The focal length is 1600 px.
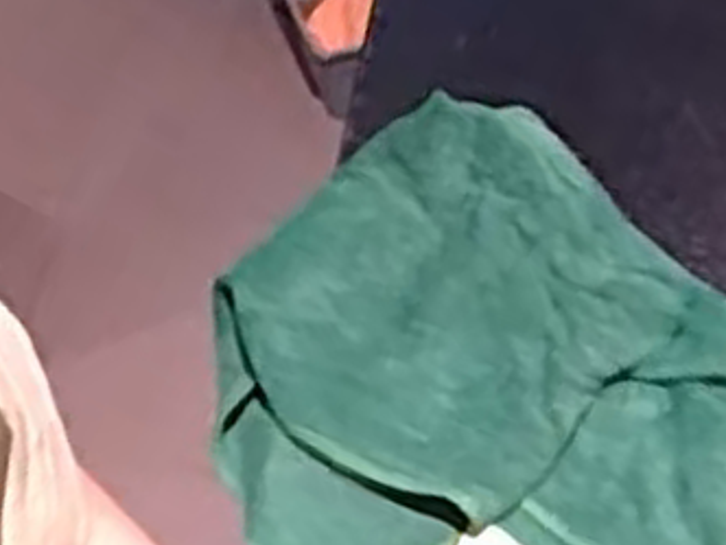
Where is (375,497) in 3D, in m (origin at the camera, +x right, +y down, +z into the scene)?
(0.005, 0.087, 0.614)

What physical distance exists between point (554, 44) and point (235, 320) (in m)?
0.205

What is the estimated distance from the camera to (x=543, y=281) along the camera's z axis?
2.057ft

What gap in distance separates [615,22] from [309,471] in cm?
26.3

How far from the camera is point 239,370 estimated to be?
0.668 m

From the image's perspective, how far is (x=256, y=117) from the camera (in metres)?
1.618

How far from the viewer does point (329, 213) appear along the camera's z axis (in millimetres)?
660

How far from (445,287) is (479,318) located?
0.063 feet

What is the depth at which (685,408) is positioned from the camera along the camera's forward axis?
0.619 meters

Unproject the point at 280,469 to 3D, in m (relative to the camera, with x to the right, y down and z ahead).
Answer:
(-0.032, 0.077, 0.626)

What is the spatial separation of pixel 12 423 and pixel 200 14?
1580mm

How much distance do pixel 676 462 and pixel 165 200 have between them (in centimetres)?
90.4

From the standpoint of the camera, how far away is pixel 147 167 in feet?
4.793

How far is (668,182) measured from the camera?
696mm

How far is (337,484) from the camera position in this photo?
0.616 metres

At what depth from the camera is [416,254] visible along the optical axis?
25.53 inches

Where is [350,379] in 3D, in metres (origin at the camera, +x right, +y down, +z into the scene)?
(-0.005, 0.042, 0.626)

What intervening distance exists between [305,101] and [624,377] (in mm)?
1248
